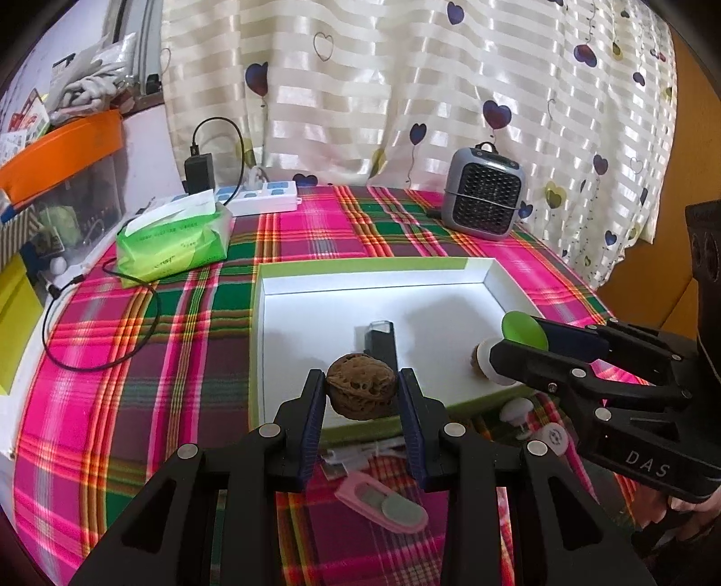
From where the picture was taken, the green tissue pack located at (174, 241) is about 25 centimeters away.
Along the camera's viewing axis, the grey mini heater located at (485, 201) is 35 centimeters out.
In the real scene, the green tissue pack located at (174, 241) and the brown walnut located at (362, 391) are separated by 27 centimeters, point to point.
